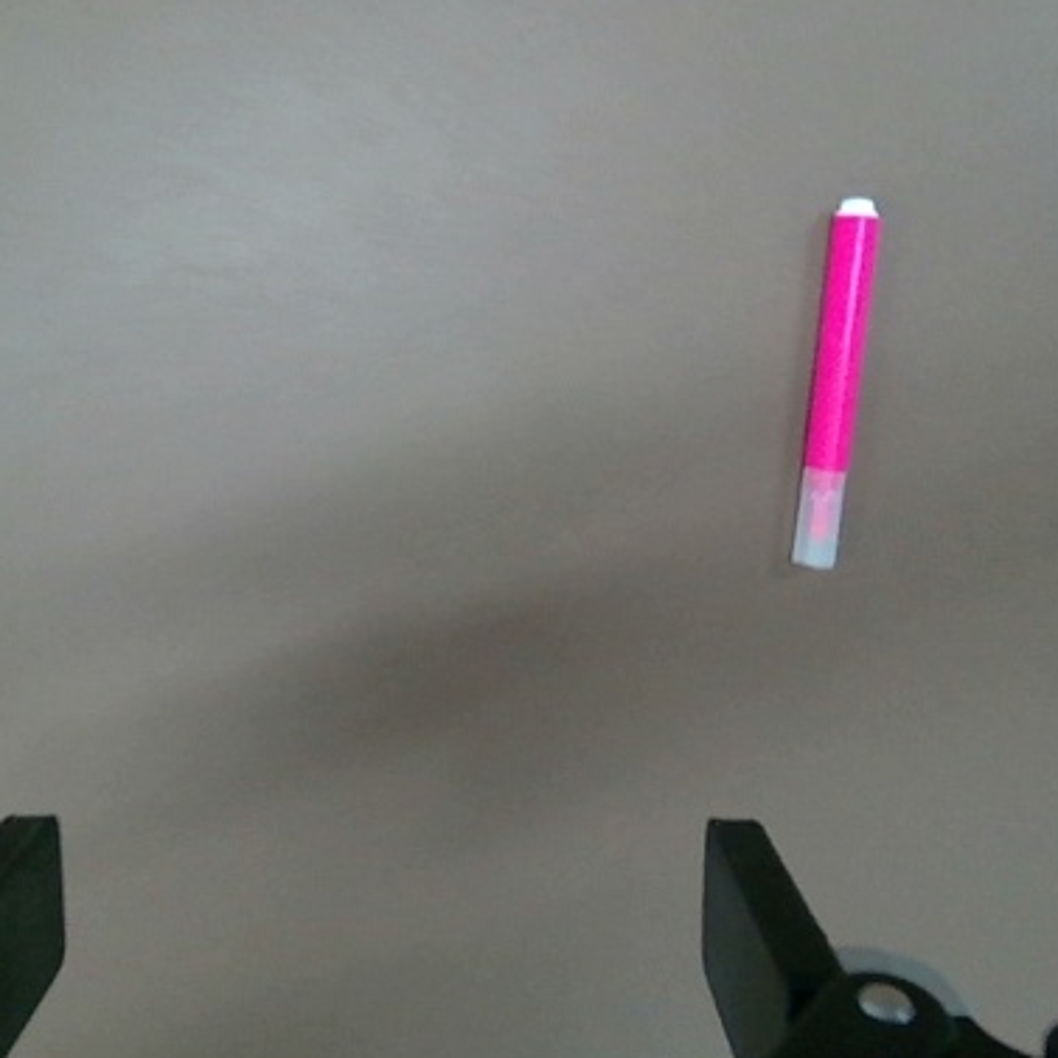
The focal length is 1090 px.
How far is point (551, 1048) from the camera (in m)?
0.411
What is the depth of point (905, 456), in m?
0.392
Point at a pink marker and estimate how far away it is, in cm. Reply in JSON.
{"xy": [854, 223], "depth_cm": 37.4}
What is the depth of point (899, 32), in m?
0.372
